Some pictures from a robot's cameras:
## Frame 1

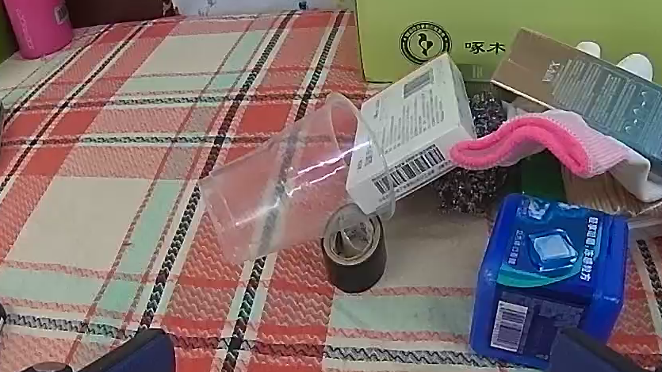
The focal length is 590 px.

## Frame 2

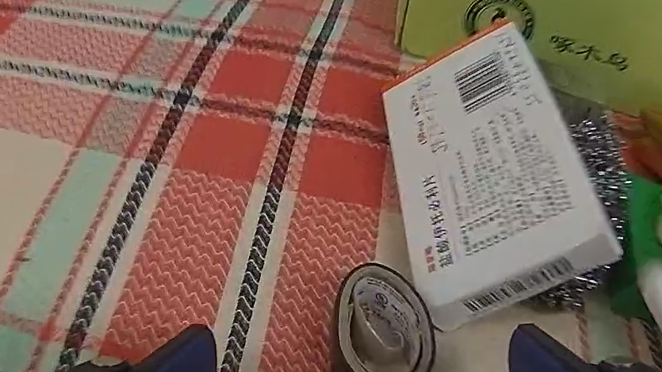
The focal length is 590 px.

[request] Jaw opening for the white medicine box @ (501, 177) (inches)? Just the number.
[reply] 2.6
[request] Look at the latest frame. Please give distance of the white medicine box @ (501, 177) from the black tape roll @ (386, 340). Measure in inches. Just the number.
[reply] 2.6
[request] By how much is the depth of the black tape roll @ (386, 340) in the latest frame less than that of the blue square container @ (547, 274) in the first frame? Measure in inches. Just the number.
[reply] 1.7
